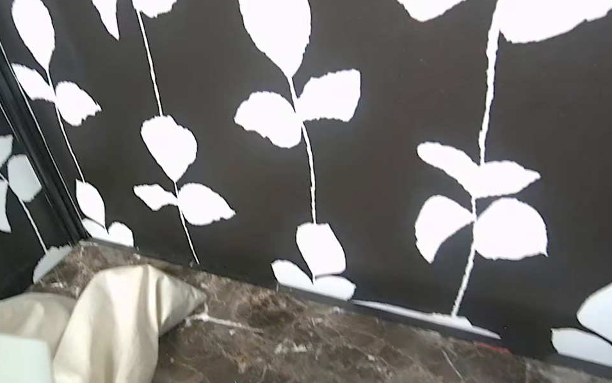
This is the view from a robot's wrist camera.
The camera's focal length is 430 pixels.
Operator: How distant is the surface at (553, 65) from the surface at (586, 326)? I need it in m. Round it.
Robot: Around 0.30 m, point to point.
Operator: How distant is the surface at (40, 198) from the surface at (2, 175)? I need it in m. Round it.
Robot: Around 0.08 m, point to point.
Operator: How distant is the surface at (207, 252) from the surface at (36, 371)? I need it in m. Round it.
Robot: Around 0.68 m, point to point.
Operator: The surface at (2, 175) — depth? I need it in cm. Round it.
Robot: About 72 cm from the camera.
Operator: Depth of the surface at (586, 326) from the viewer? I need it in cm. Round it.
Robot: 55 cm or so.
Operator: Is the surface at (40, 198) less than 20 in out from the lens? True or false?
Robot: False
